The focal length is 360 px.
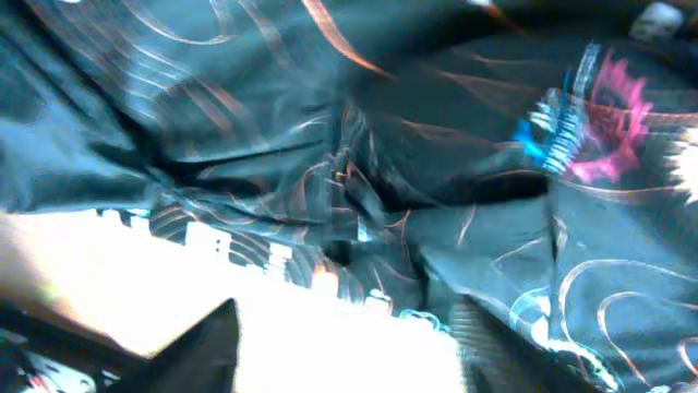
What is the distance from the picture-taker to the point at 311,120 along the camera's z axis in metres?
0.163

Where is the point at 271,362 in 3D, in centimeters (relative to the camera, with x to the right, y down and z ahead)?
(-5.7, 12.8, 26.9)

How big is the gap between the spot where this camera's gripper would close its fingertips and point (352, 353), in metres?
0.160

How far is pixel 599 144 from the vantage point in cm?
13.2

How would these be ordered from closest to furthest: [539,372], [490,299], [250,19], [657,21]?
[539,372], [657,21], [250,19], [490,299]

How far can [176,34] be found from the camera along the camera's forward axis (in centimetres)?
16.3

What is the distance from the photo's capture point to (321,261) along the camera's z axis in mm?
200

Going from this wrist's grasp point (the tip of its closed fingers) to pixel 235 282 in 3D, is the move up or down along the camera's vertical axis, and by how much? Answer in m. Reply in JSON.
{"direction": "down", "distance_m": 0.023}

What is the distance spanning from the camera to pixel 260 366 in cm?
27.4

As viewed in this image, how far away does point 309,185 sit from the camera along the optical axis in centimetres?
17.6

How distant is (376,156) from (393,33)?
5.2cm

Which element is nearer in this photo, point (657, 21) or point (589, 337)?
point (657, 21)

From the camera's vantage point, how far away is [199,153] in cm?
18.4

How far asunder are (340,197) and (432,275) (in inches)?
2.45

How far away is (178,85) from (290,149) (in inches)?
2.54

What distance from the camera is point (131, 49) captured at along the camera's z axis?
17.2 cm

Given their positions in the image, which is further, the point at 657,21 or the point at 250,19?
the point at 250,19

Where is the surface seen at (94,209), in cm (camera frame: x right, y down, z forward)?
(-17.2, 1.0, 24.0)

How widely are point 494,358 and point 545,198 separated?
4.09 inches

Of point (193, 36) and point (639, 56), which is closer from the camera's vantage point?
point (639, 56)

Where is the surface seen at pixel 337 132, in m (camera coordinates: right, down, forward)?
(-0.004, -0.028, 0.161)

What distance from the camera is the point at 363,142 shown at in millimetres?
161

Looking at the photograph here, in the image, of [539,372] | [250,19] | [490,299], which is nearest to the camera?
[539,372]

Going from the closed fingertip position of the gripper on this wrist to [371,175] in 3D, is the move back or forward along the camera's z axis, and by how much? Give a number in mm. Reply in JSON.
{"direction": "forward", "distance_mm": 72}

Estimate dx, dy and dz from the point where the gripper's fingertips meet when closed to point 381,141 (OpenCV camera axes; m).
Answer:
(0.016, -0.059, 0.065)

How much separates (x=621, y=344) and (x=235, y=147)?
206mm

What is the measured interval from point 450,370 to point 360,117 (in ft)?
0.554
